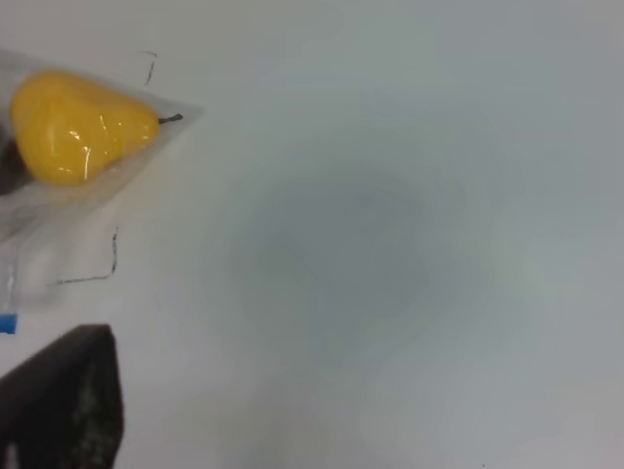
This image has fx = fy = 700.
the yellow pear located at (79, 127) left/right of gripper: left
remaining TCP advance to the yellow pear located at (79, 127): 35 centimetres
